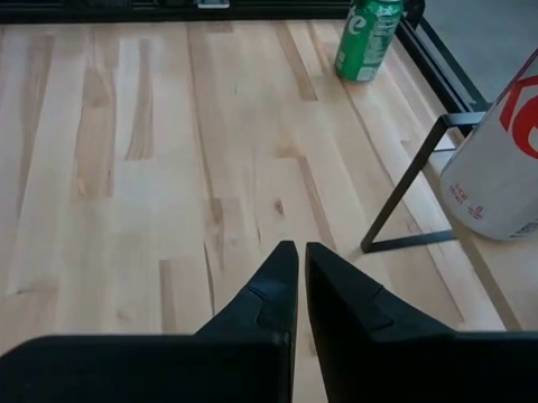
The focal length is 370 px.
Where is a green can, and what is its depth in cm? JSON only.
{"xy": [359, 43], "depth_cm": 47.7}
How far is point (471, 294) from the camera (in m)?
0.36
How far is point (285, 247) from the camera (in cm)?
9.8
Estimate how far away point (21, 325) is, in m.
0.30
